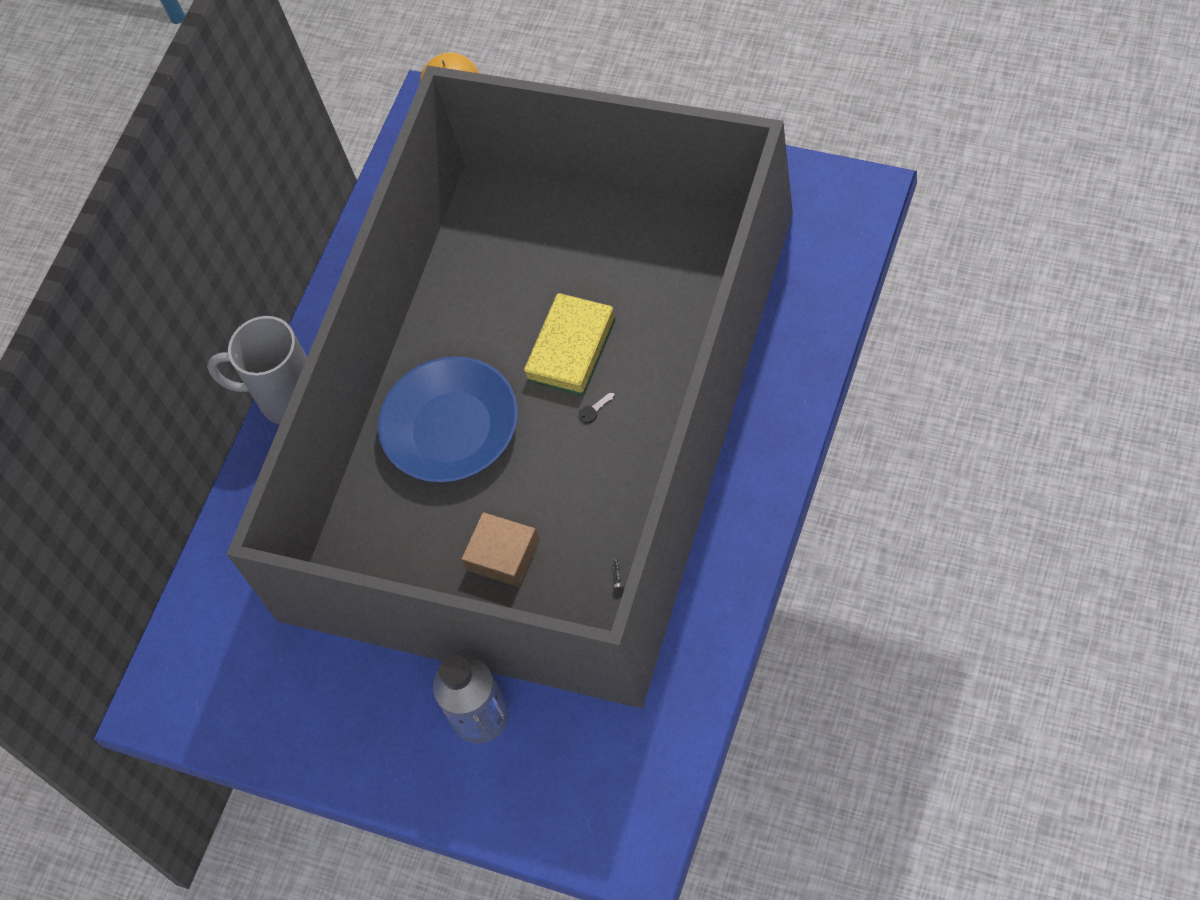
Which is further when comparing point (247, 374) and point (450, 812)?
point (247, 374)

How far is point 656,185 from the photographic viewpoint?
7.215 feet

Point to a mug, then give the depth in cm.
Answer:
(260, 356), 214.4 cm

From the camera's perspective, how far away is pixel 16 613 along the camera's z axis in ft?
6.956

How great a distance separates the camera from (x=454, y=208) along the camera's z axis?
225.4 centimetres

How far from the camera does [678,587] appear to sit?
199.5 centimetres

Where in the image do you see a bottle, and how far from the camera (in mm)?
(470, 699), 1869 mm

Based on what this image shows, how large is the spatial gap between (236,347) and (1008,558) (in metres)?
1.193

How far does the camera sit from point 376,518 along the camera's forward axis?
6.834 ft

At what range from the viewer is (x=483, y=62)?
129.82 inches

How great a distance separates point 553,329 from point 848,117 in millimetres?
1174

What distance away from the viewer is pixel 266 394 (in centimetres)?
209.5

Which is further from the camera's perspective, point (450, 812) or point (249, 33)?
point (249, 33)

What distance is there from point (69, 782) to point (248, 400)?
529 millimetres

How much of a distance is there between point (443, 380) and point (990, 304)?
111.4 centimetres

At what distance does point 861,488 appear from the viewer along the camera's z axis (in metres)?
2.834

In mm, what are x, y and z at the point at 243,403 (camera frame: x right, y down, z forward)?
(-456, -59, 2510)

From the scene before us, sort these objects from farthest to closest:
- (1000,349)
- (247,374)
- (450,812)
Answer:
(1000,349), (247,374), (450,812)

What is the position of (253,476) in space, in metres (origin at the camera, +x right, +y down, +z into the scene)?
(-0.376, 0.029, 2.132)
